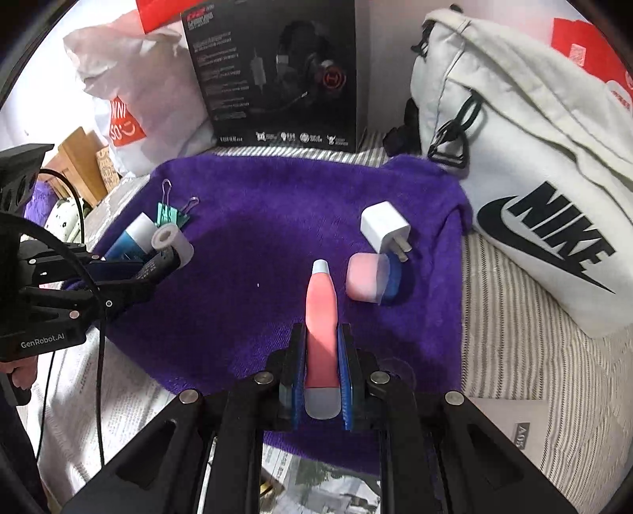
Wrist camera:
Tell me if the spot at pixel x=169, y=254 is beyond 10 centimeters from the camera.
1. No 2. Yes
2
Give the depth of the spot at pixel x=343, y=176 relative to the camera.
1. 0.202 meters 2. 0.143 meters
1
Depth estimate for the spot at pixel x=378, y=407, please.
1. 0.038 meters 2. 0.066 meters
2
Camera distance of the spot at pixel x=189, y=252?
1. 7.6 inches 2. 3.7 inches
1
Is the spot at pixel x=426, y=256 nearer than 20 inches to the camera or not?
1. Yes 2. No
1
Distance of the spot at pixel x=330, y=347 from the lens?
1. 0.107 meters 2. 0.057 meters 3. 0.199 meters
1
